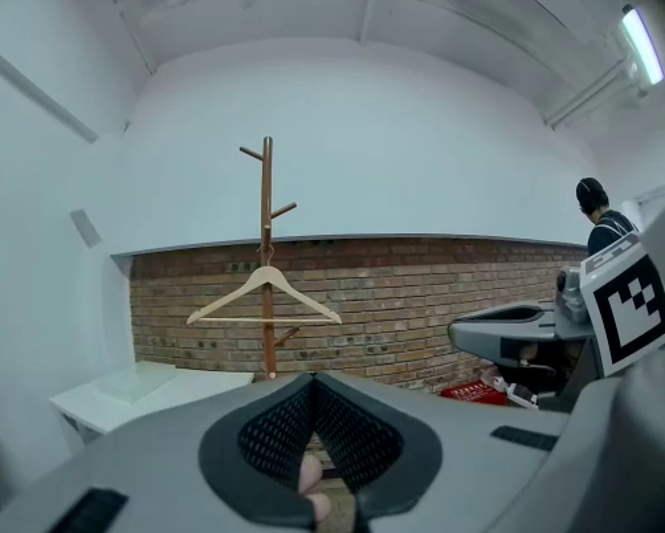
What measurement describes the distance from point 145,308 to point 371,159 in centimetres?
151.1

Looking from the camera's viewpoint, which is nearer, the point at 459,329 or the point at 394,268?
the point at 459,329

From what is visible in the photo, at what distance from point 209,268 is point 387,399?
1.086 m

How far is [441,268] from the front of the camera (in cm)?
107.7

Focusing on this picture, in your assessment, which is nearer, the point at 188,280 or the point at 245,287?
the point at 245,287

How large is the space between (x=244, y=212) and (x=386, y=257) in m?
0.739

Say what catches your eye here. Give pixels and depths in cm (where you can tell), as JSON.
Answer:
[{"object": "rack", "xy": [268, 210], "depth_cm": 57.7}, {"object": "person", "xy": [603, 215]}, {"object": "hanger", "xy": [265, 305]}]

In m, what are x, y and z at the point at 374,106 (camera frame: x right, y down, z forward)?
(0.270, -0.950, 1.029)

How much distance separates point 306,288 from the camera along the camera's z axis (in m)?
0.975

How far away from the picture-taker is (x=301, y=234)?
0.879m

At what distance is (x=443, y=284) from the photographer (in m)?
1.066

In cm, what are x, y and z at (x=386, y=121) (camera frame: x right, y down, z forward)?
(32.7, -83.7, 102.4)

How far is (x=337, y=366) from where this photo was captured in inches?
37.01

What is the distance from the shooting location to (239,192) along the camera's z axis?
0.867 metres

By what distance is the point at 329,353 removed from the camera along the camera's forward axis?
0.944 metres

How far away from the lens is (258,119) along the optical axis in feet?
3.052

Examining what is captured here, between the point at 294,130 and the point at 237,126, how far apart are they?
32.3 cm

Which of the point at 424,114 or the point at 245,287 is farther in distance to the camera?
the point at 424,114
